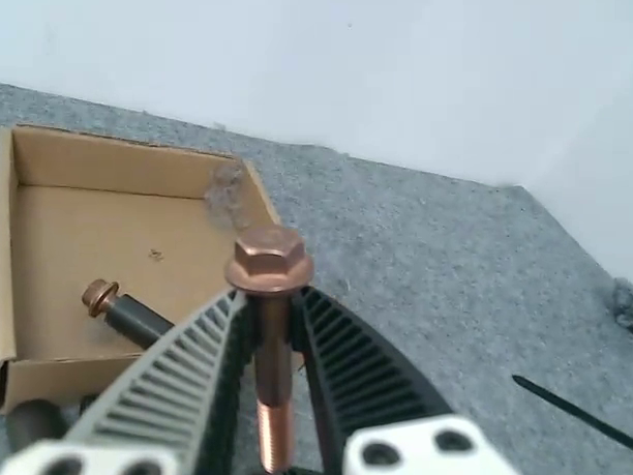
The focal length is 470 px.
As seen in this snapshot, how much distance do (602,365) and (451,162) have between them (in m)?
0.279

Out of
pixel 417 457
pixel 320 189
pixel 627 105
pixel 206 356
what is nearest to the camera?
pixel 417 457

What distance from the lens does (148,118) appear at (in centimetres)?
41.6

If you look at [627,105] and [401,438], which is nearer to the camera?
[401,438]

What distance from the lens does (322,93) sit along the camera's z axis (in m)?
0.455

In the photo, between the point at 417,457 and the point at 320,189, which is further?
the point at 320,189

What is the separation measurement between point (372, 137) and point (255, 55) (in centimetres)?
16.8

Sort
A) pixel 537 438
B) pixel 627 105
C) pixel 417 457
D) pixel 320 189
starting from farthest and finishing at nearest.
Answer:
pixel 627 105
pixel 320 189
pixel 537 438
pixel 417 457

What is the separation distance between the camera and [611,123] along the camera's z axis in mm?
633

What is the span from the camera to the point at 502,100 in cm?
54.3

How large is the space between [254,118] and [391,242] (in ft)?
0.581

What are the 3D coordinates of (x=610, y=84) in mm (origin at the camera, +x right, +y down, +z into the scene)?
(369, -192, 590)

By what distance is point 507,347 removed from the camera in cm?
38.6

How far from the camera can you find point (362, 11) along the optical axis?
409mm

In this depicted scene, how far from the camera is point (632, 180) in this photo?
60.5cm

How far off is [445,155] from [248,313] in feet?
1.655

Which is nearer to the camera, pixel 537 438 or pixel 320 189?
pixel 537 438

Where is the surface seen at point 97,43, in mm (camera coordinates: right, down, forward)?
(-169, -149, 361)

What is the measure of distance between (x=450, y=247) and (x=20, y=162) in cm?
37.1

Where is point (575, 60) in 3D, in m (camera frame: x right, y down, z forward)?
(0.294, -0.201, 0.536)

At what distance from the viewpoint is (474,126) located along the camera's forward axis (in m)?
0.556

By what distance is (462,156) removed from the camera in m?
0.585

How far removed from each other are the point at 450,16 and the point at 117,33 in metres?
0.297
